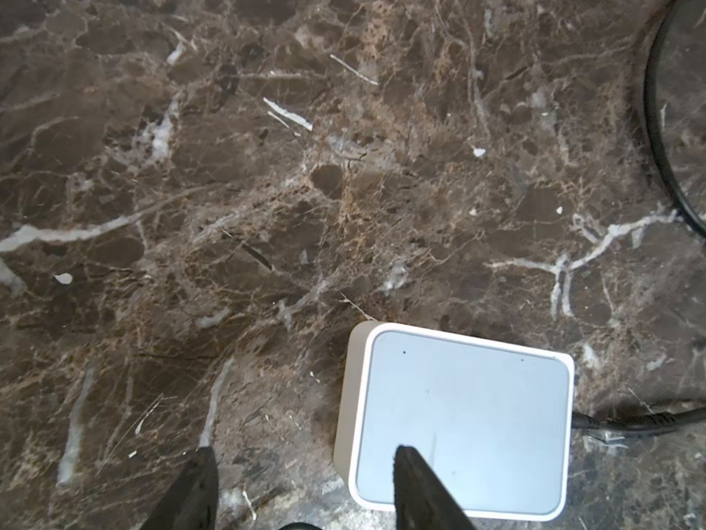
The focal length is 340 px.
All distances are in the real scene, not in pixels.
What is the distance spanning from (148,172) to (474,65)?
179 millimetres

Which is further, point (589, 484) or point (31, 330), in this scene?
point (589, 484)

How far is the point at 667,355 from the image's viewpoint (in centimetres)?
22.5

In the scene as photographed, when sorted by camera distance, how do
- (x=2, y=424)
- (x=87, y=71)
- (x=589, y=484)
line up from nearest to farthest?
1. (x=2, y=424)
2. (x=87, y=71)
3. (x=589, y=484)

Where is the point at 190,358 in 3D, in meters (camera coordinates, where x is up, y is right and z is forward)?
(-0.038, -0.070, 0.137)

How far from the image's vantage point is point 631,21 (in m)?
0.24

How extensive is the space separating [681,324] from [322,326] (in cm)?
21.9

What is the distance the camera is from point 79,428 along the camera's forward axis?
120 mm

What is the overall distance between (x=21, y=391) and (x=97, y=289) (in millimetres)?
46

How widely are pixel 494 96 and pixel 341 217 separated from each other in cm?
11.2

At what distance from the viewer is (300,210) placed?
6.28 inches

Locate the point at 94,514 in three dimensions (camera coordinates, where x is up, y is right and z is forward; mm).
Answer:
(-93, -103, 119)

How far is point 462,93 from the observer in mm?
196

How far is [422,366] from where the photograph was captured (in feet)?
0.49

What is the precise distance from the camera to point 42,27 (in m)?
0.13

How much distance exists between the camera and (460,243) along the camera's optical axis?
186 mm

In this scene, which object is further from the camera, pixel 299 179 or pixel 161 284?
pixel 299 179

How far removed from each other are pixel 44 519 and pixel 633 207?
1.079 feet

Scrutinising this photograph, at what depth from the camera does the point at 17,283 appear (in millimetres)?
117

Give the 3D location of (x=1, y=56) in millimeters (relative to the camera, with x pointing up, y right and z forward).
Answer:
(81, -146, 123)

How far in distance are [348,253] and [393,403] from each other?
0.07 meters

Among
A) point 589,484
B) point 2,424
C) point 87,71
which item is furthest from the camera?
point 589,484
